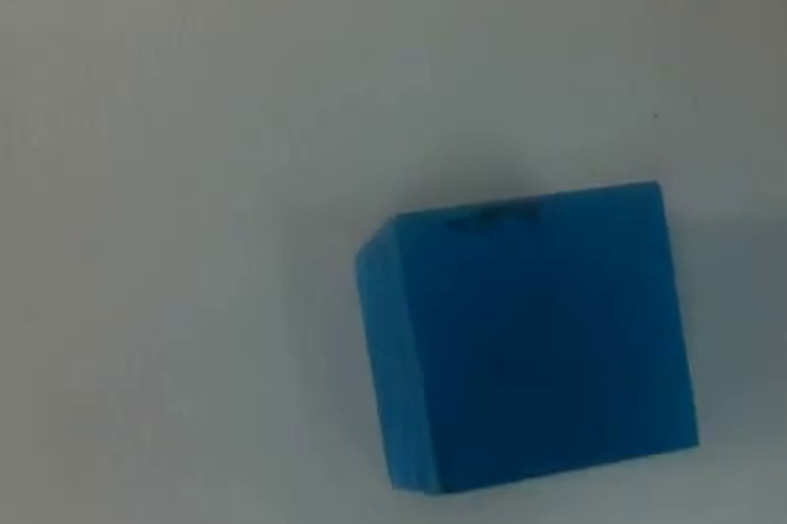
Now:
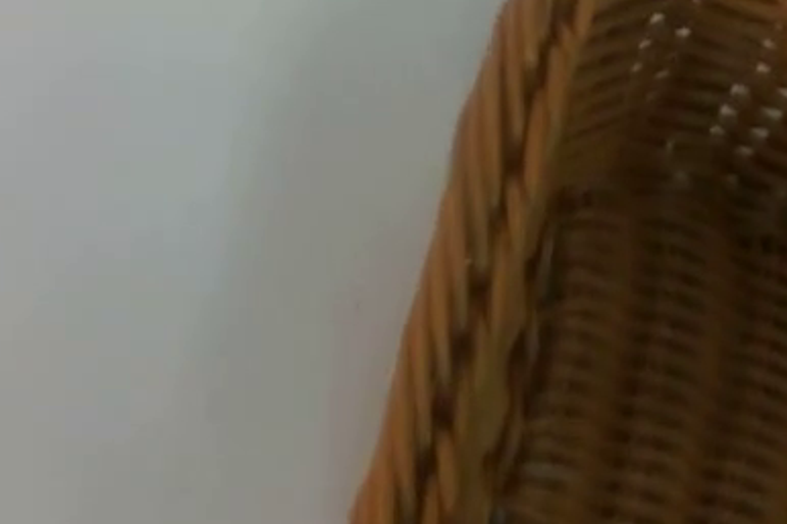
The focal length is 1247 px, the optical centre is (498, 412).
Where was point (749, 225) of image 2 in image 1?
out of view
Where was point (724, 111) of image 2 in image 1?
out of view
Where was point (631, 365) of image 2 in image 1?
out of view
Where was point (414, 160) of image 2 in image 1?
out of view
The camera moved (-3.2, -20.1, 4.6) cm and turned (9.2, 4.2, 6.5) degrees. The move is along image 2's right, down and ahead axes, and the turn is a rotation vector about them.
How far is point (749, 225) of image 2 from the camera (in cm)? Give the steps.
Match in image 1: out of view, so can't triangulate
Depth ≈ 28.6 cm
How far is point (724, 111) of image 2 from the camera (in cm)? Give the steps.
Match in image 1: out of view, so can't triangulate
Depth ≈ 26.5 cm
